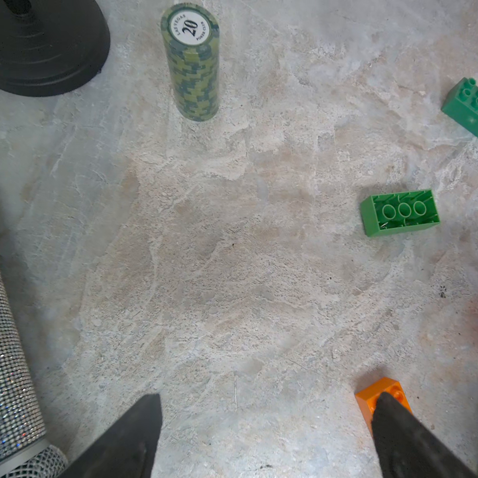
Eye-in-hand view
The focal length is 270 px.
- Starting from the current fingertip position, how should the arm move in the gripper frame to reach the green can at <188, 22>, in centimetres? Just the number. Count right and down and forward as positive.
= -5.4, -13.6, 16.8
- Sideways distance, fingertips to the orange brick at <363, 399>, in centimetres? Just the number. Positive means right.
= 7.3
- What's the approach distance from the fingertips to the orange brick at <363, 399>, in centimetres? Just the number.
= 7.1
